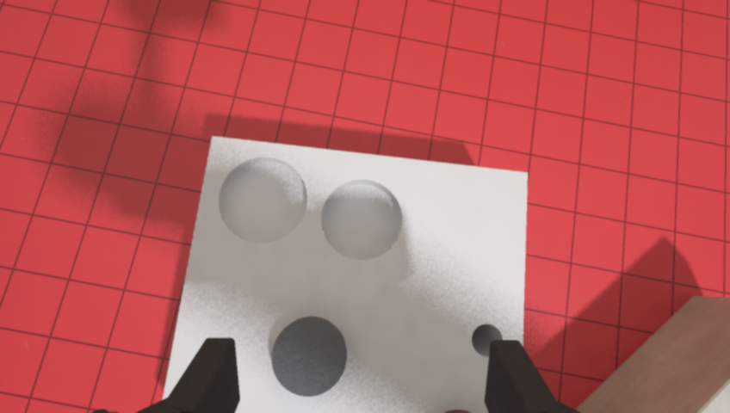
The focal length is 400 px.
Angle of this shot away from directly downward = 11°
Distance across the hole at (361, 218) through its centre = 4.3 centimetres
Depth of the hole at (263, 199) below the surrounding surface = 0.7 centimetres
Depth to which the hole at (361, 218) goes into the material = 1.1 centimetres
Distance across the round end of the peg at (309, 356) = 3.6 centimetres
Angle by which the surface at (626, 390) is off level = 90°
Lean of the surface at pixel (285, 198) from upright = 90°
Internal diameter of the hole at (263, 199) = 4.6 centimetres
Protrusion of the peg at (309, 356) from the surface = 0.8 centimetres
